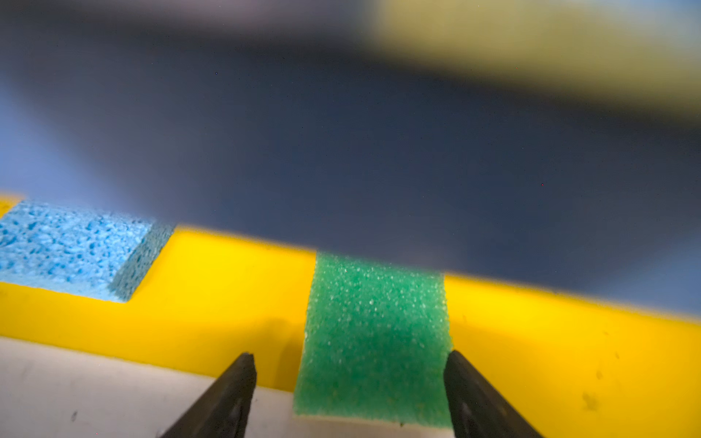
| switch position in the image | switch not found |
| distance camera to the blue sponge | 12.1 centimetres |
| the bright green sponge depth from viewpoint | 10.3 centimetres |
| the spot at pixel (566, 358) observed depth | 12.9 centimetres |
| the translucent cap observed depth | can't see any translucent cap |
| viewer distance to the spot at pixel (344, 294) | 11.5 centimetres |
